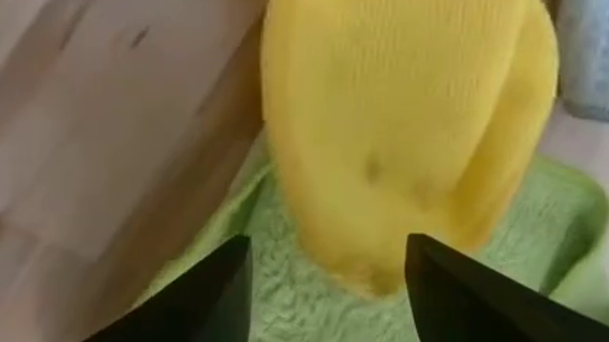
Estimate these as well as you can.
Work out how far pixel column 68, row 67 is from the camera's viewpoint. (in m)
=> 0.115 metres.
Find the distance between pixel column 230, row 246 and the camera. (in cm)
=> 9.7 centimetres.
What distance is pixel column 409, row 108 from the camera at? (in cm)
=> 12.3 centimetres.
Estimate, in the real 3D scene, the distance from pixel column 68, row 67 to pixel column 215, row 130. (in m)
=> 0.041 metres.
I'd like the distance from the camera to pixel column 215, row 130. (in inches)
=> 5.3 inches.
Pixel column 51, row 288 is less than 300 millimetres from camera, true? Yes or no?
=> Yes.
